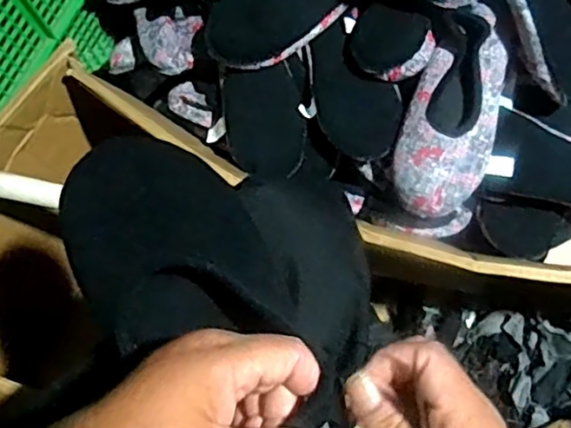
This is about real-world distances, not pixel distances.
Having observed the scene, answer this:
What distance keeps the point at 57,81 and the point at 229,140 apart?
19.2cm

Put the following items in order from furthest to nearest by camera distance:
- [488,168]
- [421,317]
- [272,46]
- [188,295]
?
[421,317] > [272,46] > [488,168] > [188,295]

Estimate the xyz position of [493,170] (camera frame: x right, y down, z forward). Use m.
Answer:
(0.219, -0.046, 0.633)

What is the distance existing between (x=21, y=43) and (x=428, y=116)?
51.2 centimetres

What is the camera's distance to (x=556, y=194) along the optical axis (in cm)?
66.0

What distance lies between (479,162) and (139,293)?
40.4 cm

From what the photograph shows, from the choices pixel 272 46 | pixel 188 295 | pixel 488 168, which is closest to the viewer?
pixel 188 295

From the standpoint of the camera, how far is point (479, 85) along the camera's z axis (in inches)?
25.05

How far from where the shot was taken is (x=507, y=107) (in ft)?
2.20

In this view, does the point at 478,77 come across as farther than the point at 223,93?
No

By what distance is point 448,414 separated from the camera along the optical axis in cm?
28.9

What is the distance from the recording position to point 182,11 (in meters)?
0.81

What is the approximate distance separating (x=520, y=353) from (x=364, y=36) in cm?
41.3

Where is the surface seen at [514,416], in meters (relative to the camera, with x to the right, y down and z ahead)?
(0.266, 0.232, 0.728)

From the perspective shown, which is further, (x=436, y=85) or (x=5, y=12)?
(x=5, y=12)

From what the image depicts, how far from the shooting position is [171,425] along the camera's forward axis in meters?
0.27

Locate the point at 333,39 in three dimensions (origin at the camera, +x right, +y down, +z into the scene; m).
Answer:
(0.058, -0.210, 0.721)

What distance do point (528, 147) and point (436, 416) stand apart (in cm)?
45.6

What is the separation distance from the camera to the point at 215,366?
0.29 m

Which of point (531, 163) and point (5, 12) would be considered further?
point (5, 12)

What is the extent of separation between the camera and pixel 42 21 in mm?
795

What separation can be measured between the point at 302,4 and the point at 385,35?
0.358 ft

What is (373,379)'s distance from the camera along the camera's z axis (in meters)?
0.30
